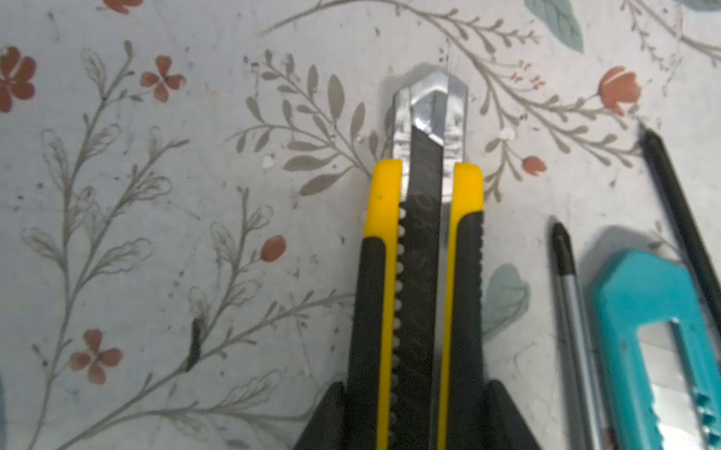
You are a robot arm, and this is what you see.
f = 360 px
the yellow-and-black utility knife seen at (418, 237) z-depth: 0.090 m
pixel (24, 374) camera range: 0.121 m
deeper object, the teal utility knife seen at (673, 364) vs pixel (168, 93): Pixel (168, 93)
pixel (650, 230) camera range: 0.088 m
depth order pixel (547, 6) vs pixel (25, 220) - farther: Pixel (25, 220)
d(the yellow-and-black utility knife seen at (418, 237), the teal utility knife seen at (673, 364)): 0.073 m
pixel (341, 353) depth: 0.104 m
